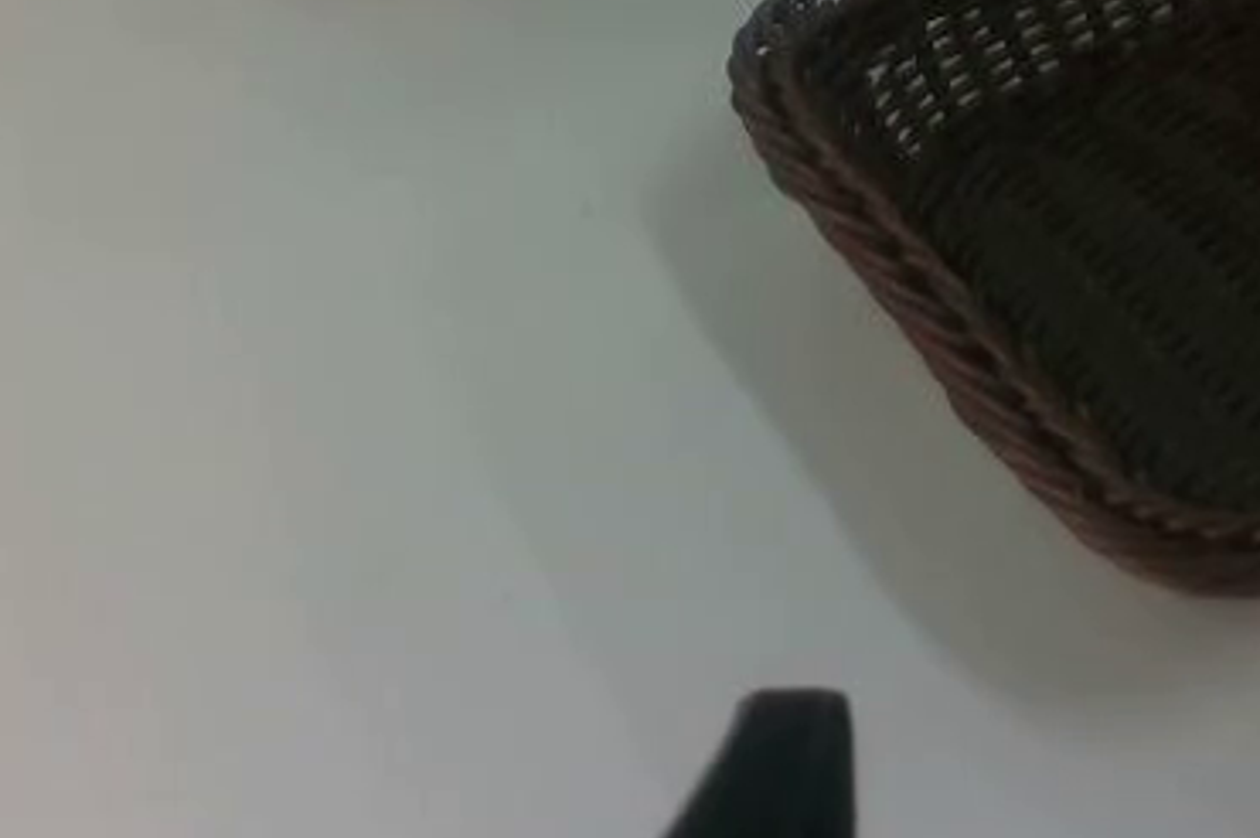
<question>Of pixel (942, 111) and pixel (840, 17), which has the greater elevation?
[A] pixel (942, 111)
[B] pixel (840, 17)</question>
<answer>B</answer>
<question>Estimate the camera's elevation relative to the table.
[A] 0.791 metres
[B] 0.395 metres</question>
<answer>B</answer>
